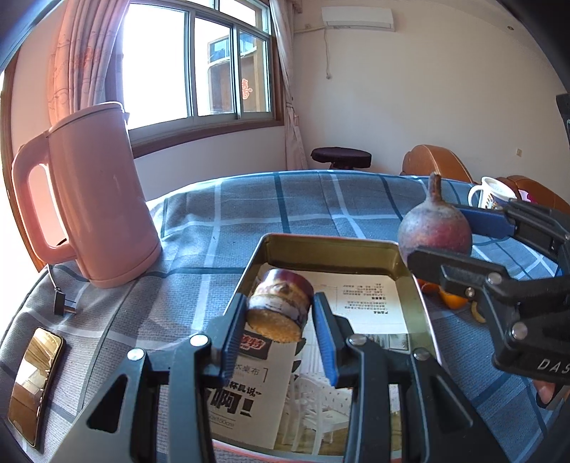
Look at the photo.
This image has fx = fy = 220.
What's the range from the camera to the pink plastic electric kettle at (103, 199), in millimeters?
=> 197 millimeters
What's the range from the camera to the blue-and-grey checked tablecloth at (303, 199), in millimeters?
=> 355 millimeters
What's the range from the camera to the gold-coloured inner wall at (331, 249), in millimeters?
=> 228 millimeters
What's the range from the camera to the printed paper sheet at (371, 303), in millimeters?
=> 198 millimeters
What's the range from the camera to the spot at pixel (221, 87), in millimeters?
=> 1321 millimeters
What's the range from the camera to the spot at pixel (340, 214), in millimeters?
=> 341 millimeters
